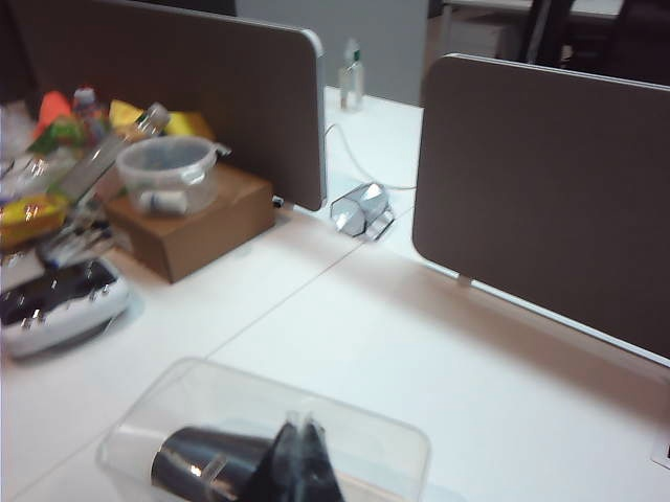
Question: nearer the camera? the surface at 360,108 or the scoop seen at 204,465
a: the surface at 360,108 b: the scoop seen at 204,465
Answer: b

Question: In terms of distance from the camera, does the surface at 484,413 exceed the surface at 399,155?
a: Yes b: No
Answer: b

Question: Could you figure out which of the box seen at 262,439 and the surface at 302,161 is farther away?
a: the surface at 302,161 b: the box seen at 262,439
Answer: a

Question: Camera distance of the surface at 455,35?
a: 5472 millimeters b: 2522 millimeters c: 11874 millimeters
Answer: b

